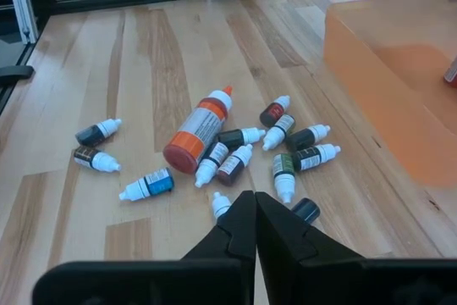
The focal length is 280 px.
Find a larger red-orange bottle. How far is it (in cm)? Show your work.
Position in the image: (191, 140)
Opposite edges: (187, 117), (216, 136)
Span in the image = √((216 − 187)² + (136 − 117)²) = 35 px
Actual span ≈ 3.4 cm
Depth = focal length × actual span / span in the image = 280 × 3.4 / 35 = 27.2 cm
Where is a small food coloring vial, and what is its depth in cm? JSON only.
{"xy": [90, 157], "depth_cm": 26.1}
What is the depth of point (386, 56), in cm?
38.6
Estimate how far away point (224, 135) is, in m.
0.27
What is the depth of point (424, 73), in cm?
35.9
